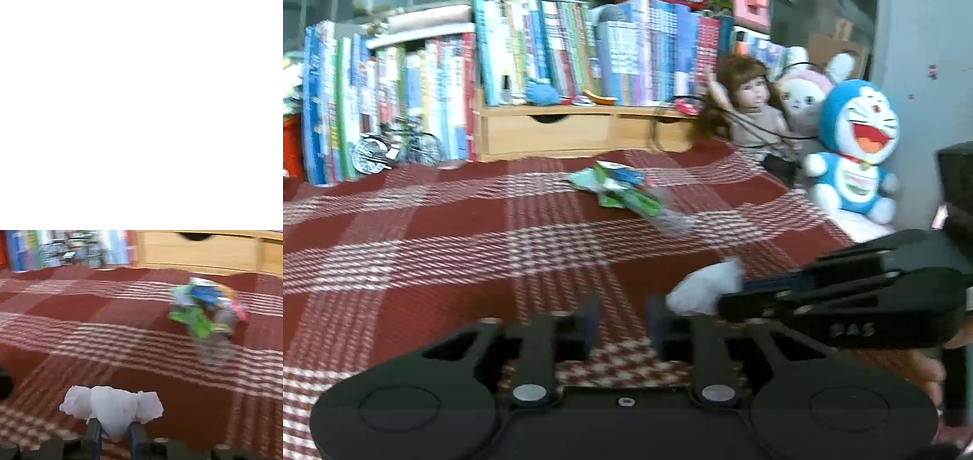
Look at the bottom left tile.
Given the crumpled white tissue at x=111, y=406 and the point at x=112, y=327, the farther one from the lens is the point at x=112, y=327.
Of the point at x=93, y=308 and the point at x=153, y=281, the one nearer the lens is the point at x=93, y=308.
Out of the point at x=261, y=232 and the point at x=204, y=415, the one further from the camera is the point at x=261, y=232.
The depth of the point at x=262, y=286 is forty-three centimetres.
